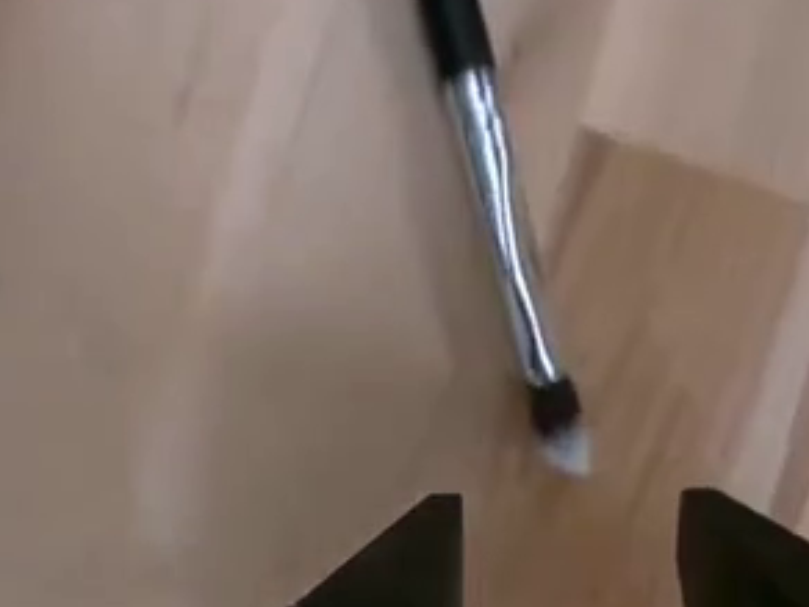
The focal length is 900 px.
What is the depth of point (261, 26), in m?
0.12
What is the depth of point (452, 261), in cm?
12.5
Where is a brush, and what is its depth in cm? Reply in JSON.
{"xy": [455, 23], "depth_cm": 12.0}
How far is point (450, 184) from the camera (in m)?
0.12
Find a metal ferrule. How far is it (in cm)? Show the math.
Position in the image: (472, 101)
Opposite edges: (467, 74), (544, 383)
Apparent span = √((544 - 467)² + (383 - 74)²) = 318 px
True span ≈ 4.3 cm
Distance from the camera = focal length · true span / apparent span = 900 · 4.3 / 318 = 12.2 cm
